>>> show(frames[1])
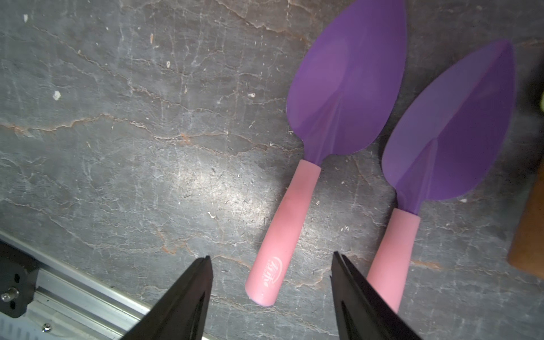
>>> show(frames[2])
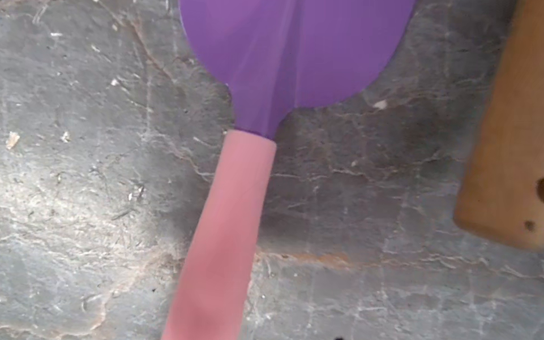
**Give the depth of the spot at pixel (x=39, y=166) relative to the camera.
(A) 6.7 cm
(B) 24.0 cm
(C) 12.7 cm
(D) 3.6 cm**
(C) 12.7 cm

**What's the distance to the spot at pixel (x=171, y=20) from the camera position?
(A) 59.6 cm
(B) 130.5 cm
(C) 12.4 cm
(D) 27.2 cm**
(C) 12.4 cm

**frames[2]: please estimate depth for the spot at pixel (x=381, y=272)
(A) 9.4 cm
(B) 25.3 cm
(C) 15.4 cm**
(C) 15.4 cm

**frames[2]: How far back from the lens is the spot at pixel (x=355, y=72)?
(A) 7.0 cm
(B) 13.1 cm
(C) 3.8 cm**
(B) 13.1 cm

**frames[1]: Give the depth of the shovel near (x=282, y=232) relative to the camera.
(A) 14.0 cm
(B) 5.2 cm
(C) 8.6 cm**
(A) 14.0 cm

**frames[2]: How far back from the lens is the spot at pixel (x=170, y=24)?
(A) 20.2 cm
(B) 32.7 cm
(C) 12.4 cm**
(C) 12.4 cm

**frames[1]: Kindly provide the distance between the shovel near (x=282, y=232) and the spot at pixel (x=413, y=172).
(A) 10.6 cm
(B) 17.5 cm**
(A) 10.6 cm

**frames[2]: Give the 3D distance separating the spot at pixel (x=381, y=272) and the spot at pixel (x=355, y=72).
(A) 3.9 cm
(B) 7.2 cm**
(B) 7.2 cm

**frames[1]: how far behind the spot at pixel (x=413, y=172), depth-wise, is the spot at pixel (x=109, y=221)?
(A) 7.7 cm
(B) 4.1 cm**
(B) 4.1 cm

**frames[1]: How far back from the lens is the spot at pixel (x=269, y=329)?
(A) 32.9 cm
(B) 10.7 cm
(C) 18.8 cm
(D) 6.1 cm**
(C) 18.8 cm

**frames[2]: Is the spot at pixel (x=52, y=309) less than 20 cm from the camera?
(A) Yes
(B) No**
(A) Yes

